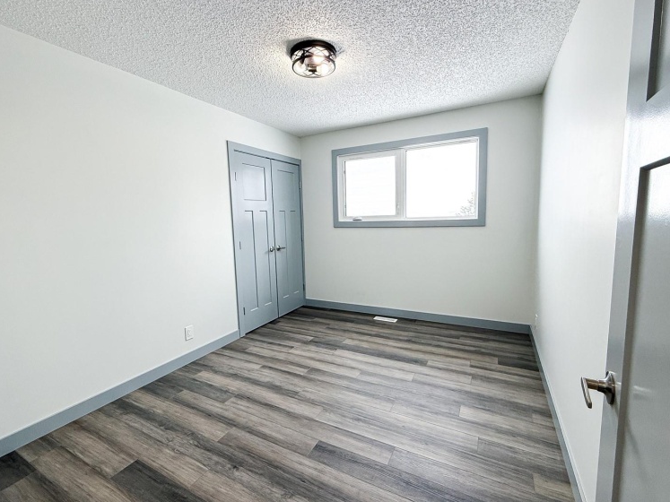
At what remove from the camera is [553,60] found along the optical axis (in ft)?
7.39

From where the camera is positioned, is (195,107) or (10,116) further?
(195,107)

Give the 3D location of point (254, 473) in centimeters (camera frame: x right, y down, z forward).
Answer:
(-43, 117, 155)

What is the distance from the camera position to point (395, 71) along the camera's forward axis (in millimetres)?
2363

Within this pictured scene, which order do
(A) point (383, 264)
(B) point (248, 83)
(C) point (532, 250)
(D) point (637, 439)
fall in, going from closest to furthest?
1. (D) point (637, 439)
2. (B) point (248, 83)
3. (C) point (532, 250)
4. (A) point (383, 264)

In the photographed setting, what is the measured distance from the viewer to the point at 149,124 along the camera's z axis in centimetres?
244

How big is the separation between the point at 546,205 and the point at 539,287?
757mm

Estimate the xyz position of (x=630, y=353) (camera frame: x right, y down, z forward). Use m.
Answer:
(0.64, 0.22, 0.64)

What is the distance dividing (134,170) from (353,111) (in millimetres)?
2223

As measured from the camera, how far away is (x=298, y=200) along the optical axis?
4.34m

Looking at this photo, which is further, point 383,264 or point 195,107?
point 383,264

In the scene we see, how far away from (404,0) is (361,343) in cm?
281

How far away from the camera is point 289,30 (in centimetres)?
183

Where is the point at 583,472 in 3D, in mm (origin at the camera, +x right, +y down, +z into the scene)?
(1089, 973, 1295)

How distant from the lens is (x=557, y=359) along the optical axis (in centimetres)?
187

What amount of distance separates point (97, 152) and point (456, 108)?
3.39 metres

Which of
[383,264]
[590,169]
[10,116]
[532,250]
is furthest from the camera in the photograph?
[383,264]

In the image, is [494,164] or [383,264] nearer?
[494,164]

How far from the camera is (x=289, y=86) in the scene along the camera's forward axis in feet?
8.52

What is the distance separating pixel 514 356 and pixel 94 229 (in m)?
3.62

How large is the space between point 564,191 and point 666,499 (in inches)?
70.9

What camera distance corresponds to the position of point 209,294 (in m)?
3.03

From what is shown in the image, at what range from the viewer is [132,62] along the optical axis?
7.08ft
